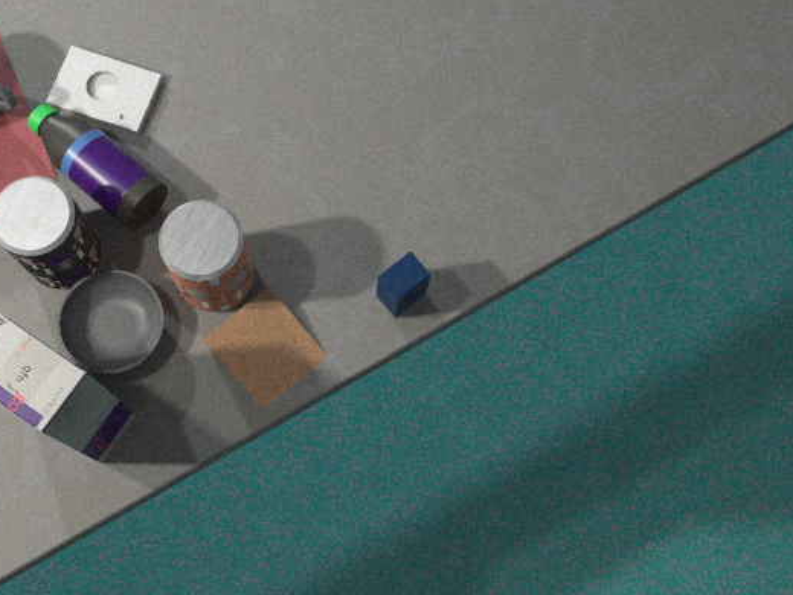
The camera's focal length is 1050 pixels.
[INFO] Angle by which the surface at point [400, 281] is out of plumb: 90 deg
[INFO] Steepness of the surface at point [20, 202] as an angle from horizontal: 0 deg
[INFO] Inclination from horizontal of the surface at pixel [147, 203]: 89 deg
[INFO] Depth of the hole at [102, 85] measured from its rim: 0.7 centimeters
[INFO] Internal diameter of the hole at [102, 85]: 3.3 centimeters
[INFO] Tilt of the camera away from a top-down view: 16 deg
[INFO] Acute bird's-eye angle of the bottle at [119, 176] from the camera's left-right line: 40 deg
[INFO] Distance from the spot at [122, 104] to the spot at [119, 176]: 10.8 centimeters
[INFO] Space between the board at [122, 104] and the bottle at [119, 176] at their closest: 1.6 centimeters
